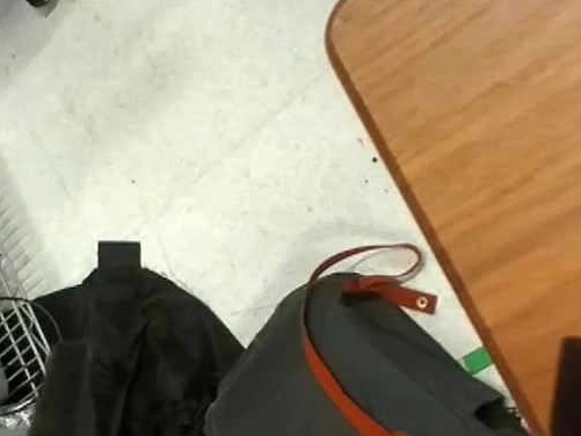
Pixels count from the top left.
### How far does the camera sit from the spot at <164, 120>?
Approximately 123.9 centimeters

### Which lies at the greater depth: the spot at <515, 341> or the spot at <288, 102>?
The spot at <288, 102>

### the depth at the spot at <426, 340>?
Approximately 102.2 centimeters

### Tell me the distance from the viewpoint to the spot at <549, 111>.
Approximately 24.6 centimeters

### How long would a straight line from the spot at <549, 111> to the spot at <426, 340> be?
Approximately 80.0 centimeters

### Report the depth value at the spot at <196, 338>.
Approximately 119.2 centimeters

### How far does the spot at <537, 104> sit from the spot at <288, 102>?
Approximately 90.1 centimeters

